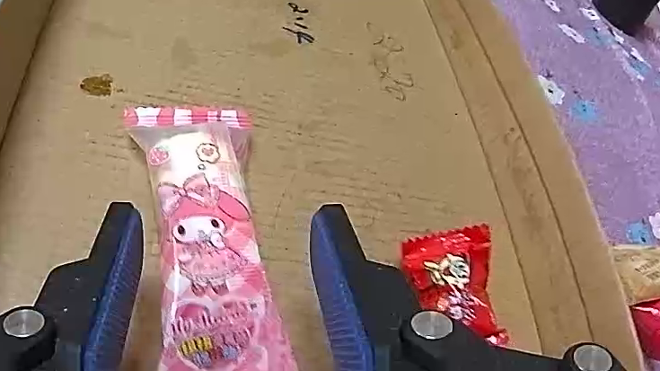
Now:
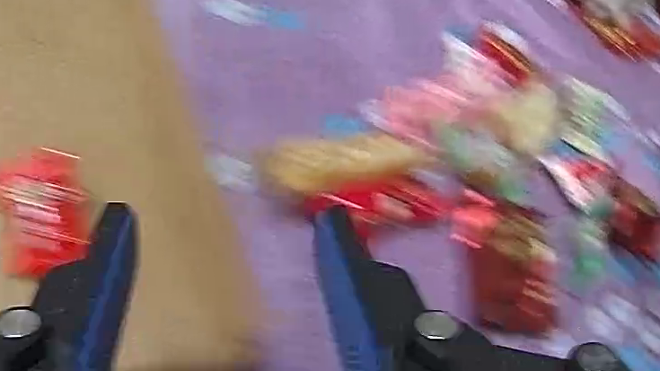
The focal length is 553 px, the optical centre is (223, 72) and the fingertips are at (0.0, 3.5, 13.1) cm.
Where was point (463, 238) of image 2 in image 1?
out of view
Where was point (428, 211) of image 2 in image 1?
out of view
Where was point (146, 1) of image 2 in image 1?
[525, 70]
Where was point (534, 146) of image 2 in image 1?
out of view
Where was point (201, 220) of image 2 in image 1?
[617, 329]
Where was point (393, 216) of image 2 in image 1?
out of view
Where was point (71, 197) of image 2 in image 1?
[490, 286]
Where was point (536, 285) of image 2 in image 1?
out of view
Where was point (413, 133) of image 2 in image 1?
out of view
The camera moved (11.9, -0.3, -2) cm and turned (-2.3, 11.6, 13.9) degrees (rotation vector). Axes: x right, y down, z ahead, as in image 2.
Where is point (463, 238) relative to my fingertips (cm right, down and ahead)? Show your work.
In image 1: out of view, so can't triangulate
Estimated depth ~ 23.7 cm
Right of the camera ~ 11.4 cm
Down from the camera ~ 7.9 cm
From the fingertips = (right, down, depth) - fingertips = (11.4, 7.9, 23.7) - (0.0, 3.5, 13.1) = (11.4, 4.4, 10.6) cm
Between the fingers? no
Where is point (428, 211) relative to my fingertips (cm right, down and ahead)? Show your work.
In image 1: out of view, so can't triangulate
Estimated depth ~ 23.8 cm
Right of the camera ~ 9.5 cm
Down from the camera ~ 6.4 cm
From the fingertips = (right, down, depth) - fingertips = (9.5, 6.4, 23.8) - (0.0, 3.5, 13.1) = (9.5, 2.9, 10.7) cm
Between the fingers? no
